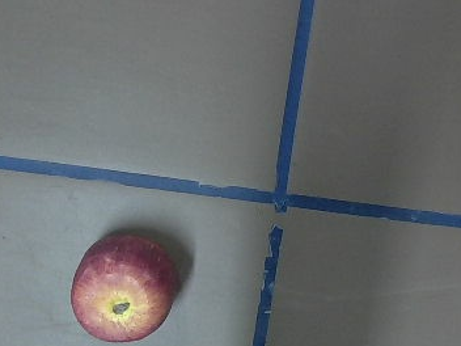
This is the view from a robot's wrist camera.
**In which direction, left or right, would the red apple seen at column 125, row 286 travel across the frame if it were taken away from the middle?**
left

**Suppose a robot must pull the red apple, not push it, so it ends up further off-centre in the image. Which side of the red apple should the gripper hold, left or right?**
left

